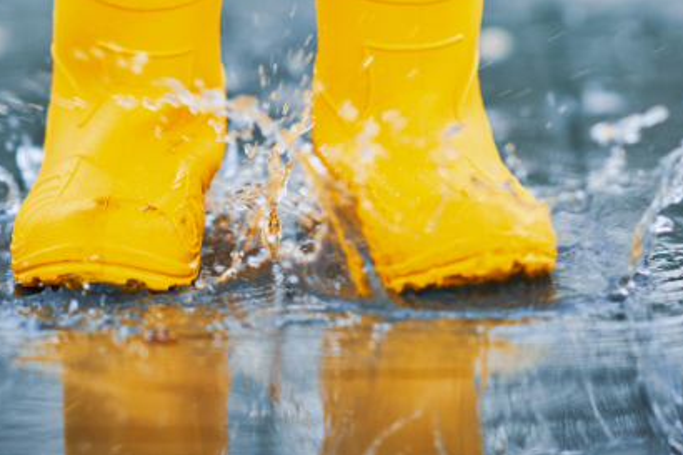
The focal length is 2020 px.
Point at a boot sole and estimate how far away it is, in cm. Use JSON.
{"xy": [468, 272], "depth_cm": 96.0}
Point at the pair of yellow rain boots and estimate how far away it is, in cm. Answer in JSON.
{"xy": [358, 89], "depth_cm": 99.4}
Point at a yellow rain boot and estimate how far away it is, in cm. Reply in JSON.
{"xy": [415, 92], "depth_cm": 98.6}
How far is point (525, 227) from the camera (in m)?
0.96
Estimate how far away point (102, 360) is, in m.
0.91
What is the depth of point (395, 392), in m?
0.88
